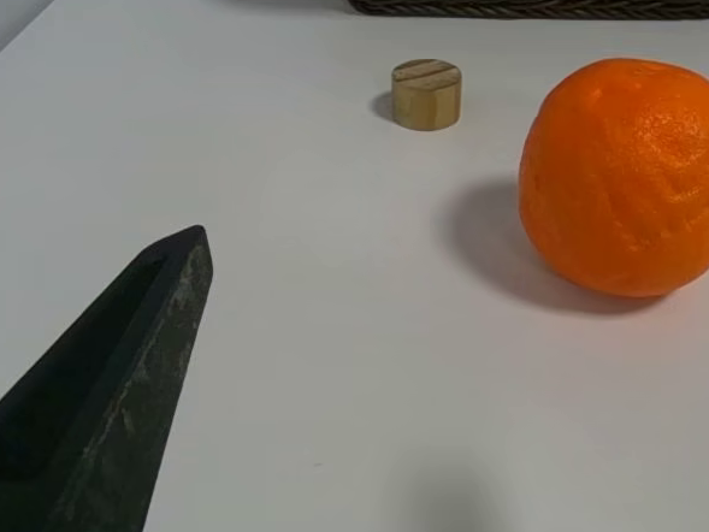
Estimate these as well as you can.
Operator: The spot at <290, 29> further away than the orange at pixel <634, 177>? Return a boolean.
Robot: True
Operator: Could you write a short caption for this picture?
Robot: An orange and a small wooden cylinder sit on a white tabletop near a dark gripper finger.
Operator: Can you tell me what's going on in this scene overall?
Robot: A dark gripper finger reaches in from the lower left over a plain white surface. A bright orange fruit sits on the right, with a small wooden cylinder nearby. The edge of a dark woven item shows at the top.
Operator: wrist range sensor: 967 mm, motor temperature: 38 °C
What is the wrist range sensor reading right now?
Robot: The wrist range sensor reads 967 mm.
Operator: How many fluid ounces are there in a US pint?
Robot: There are 16 US fluid ounces in a US pint.
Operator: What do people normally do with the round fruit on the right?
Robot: People usually peel and eat it or squeeze it for juice.
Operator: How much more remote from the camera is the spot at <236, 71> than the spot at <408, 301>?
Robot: Approx. 13.6 cm
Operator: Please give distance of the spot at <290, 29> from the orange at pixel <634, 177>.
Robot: Approx. 27.2 cm
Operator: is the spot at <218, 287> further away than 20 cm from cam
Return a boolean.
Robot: True
